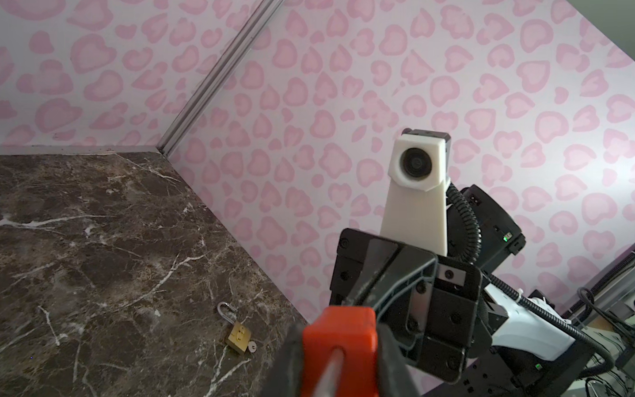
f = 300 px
### What's the z-distance of pixel (355, 260) from the camera?
Estimated at 224 mm.

### Compute the depth of pixel (527, 153) in camera coordinates.
Pixel (527, 153) sits about 671 mm away.

### In terms of depth, which comes first from the camera: pixel (210, 39) or pixel (438, 267)?
pixel (438, 267)

